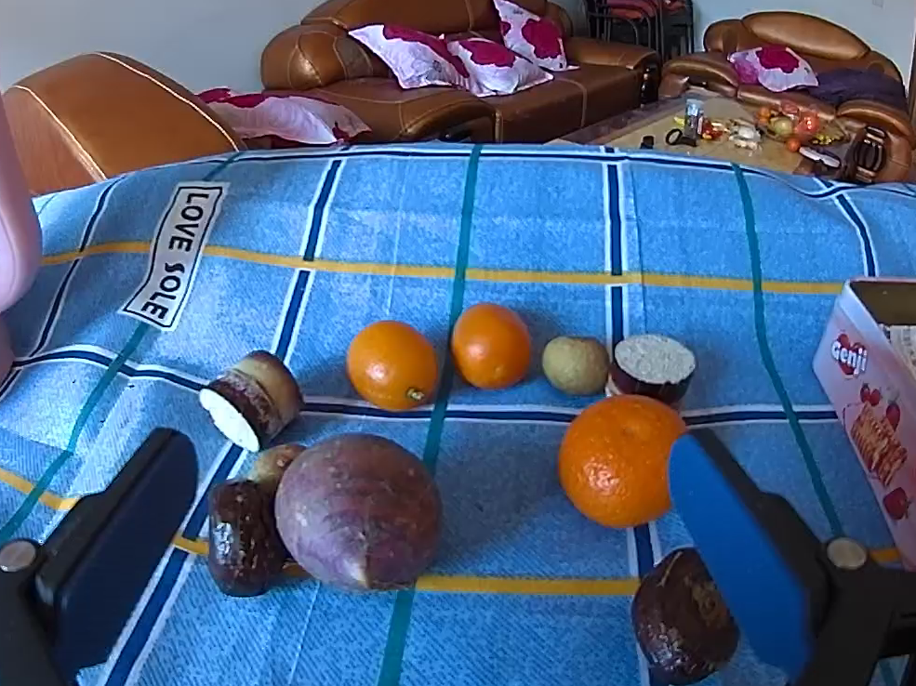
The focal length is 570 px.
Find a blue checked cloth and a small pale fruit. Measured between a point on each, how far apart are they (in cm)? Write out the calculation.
Blue checked cloth: at (541, 231), depth ≈ 28.7 cm
Small pale fruit: at (576, 363), depth ≈ 22.4 cm
Offset across the image ≈ 5.8 cm
Depth offset = 28.7 - 22.4 = 6.3 cm
Straight-line distance = sqrt(offset across the image^2 + depth offset^2) = sqrt(5.8^2 + 6.3^2) = 8.6 cm
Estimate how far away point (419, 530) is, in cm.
14.6
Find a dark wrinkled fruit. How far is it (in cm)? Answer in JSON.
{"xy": [683, 619], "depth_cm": 11.4}
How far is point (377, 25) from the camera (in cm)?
219.9
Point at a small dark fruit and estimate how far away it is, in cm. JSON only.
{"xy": [244, 538], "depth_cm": 14.4}
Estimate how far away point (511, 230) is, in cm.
28.9
